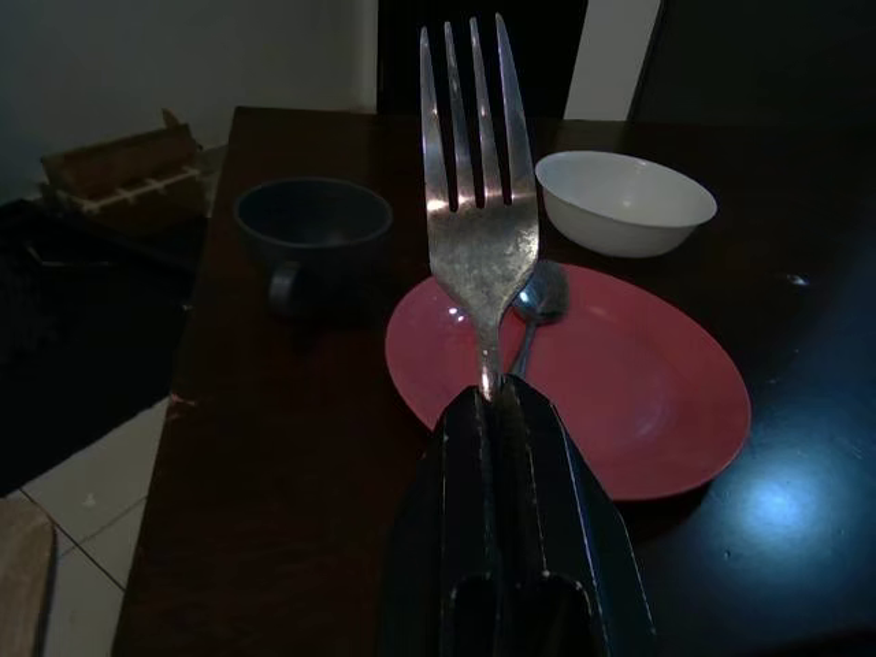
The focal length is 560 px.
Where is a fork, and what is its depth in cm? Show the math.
Pixel: (474, 219)
Edge pixels: (426, 211), (536, 204)
Size in pixels = sqrt((536 - 426)^2 + (211 - 204)^2) = 110 px
Physical size: about 2.4 cm
Depth = focal length * physical size / size in pixels = 560 * 2.4 / 110 = 12.2 cm
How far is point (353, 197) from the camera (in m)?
0.351
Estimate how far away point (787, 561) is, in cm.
24.8
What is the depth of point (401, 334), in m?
0.314
